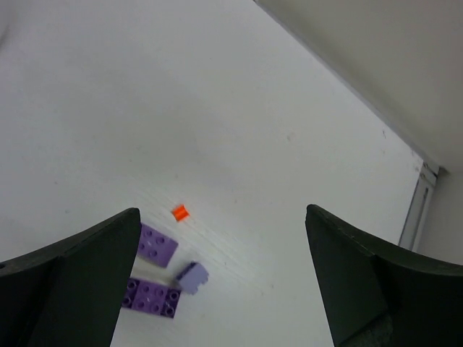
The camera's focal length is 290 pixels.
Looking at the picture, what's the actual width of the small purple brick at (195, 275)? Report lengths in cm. 3.2 cm
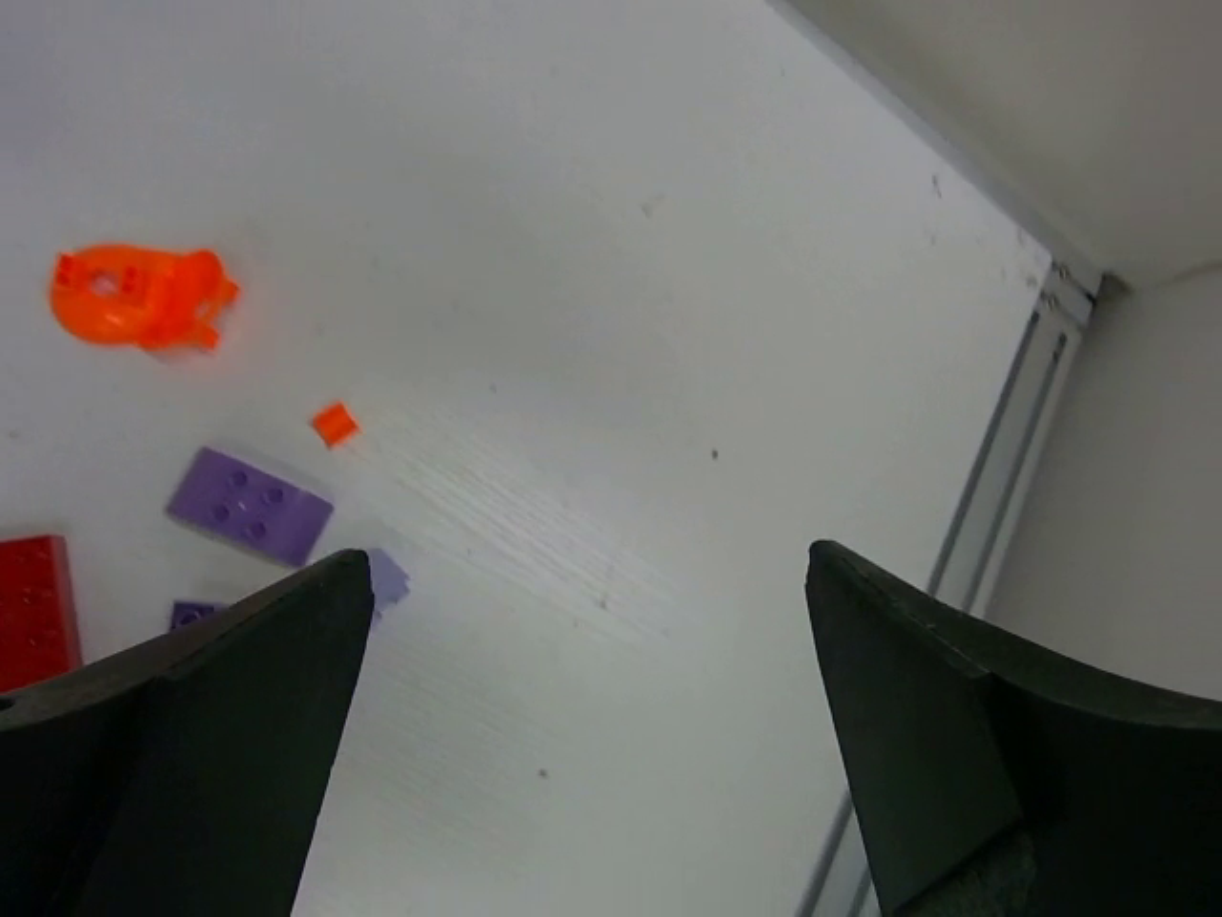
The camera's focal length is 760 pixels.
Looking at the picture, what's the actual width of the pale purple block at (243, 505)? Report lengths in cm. 3.2 cm
